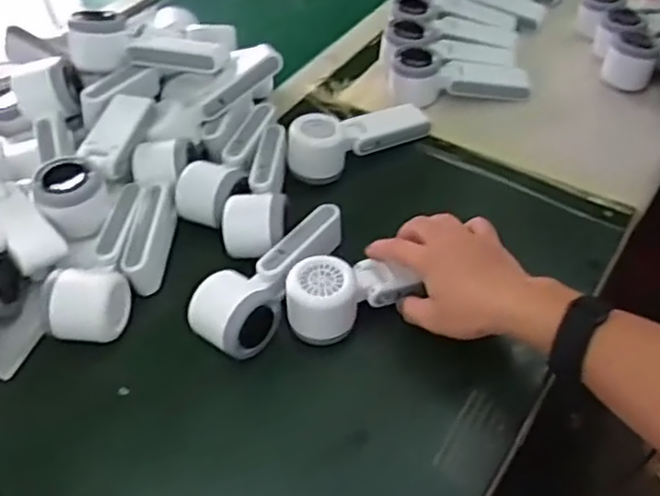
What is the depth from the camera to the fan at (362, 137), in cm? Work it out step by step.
Edge pixels: (287, 146), (429, 133)
True size across the view ≈ 15.1 cm
Apparent size = √((429 - 287)² + (146 - 133)²) = 143 px
Focal length ≈ 680 px
Depth = focal length × true size / apparent size = 680 × 15.1 / 143 = 71.8 cm
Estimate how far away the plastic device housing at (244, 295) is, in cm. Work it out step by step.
Edge pixels: (334, 204), (226, 354)
True size across the view ≈ 16.2 cm
Apparent size = √((334 - 226)² + (354 - 204)²) = 185 px
Depth = focal length × true size / apparent size = 680 × 16.2 / 185 = 59.5 cm
